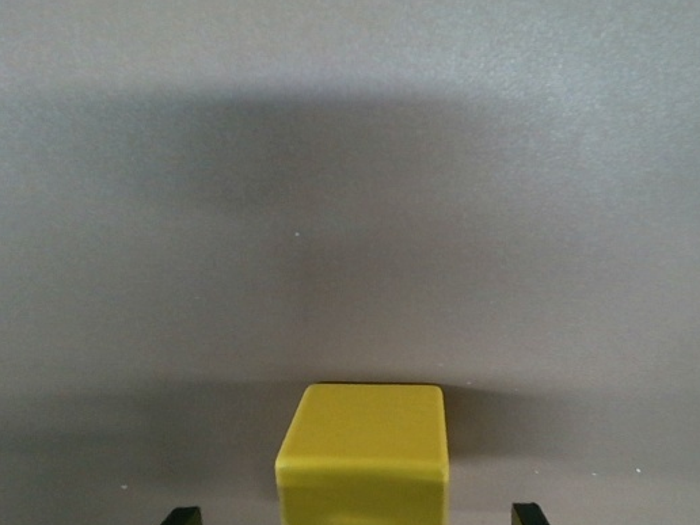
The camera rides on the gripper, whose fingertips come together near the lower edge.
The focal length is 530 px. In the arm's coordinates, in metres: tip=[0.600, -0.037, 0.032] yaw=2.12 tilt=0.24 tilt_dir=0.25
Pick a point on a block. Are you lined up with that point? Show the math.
Block: pixel (362, 486)
Where the gripper would land: (358, 516)
Gap right in the picture ≈ 0.002 m
Gap up in the picture ≈ 0.015 m
Picture right, in the arm's axes = (cos(yaw), sin(yaw)) = (cos(2.12), sin(2.12)) = (-0.522, 0.853)
Picture up, in the arm's axes = (-sin(yaw), cos(yaw)) = (-0.853, -0.522)
Move = gap right * picture right + gap up * picture up = 0.002 * (-0.522, 0.853) + 0.015 * (-0.853, -0.522) = (-0.014, -0.006) m
Goal = tip + move = (0.600, -0.037) + (-0.014, -0.006) = (0.586, -0.043) m
Distance to move = sqrt((-0.014)^2 + (-0.006)^2) = 0.015 m
Lined up (within 0.02 m)? 0.015 < 0.02, so yes
